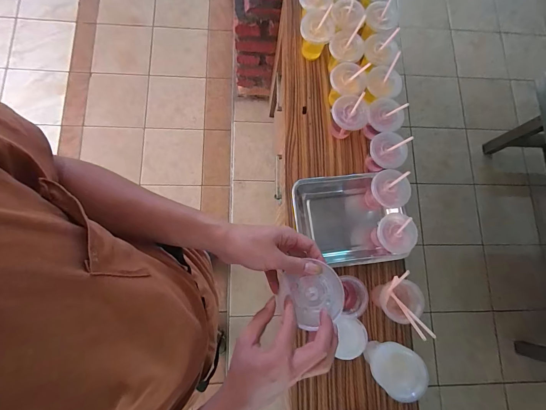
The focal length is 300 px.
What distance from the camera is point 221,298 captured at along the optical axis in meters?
1.34

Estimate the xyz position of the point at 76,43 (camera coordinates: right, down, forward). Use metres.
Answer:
(-1.011, -0.831, 1.534)

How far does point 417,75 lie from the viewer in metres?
1.54

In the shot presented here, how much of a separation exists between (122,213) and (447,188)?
1483 millimetres

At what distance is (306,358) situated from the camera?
36.2 cm

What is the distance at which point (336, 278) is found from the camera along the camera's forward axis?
0.41 metres

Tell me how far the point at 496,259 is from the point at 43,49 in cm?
246.2

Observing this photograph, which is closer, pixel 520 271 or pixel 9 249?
pixel 9 249

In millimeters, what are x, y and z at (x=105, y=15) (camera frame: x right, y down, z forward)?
(-895, -1012, 1596)

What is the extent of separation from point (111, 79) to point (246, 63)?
0.79 meters

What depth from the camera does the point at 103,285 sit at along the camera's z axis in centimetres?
25.5

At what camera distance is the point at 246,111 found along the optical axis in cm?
144.5

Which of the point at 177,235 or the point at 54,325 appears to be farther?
the point at 177,235

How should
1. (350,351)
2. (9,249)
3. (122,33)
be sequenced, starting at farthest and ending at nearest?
(122,33)
(350,351)
(9,249)

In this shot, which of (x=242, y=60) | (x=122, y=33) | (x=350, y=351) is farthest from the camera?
(x=122, y=33)

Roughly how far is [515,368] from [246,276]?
1.20 meters

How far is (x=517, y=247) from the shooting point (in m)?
1.40

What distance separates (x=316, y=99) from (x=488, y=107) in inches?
49.68

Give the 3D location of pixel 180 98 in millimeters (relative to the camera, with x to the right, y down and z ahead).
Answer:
(-479, -554, 1547)

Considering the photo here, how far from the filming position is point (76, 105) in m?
1.47

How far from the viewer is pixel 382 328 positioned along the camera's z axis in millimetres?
714

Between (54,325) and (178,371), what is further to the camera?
(178,371)

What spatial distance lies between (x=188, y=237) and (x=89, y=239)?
13.7cm
